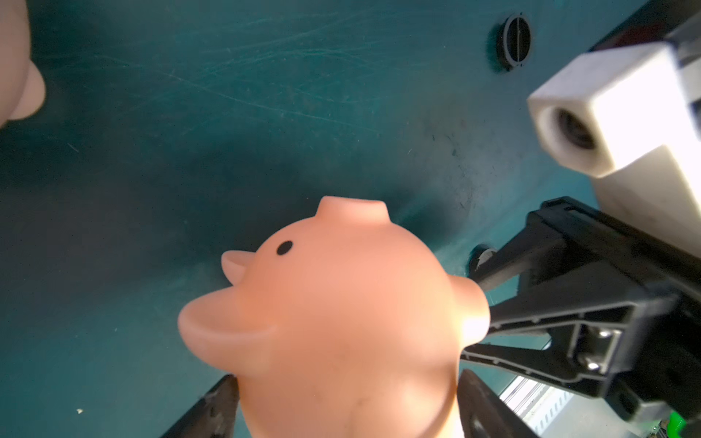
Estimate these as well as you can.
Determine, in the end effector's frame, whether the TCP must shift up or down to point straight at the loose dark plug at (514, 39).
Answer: up
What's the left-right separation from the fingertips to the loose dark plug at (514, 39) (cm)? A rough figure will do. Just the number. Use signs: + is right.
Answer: 13
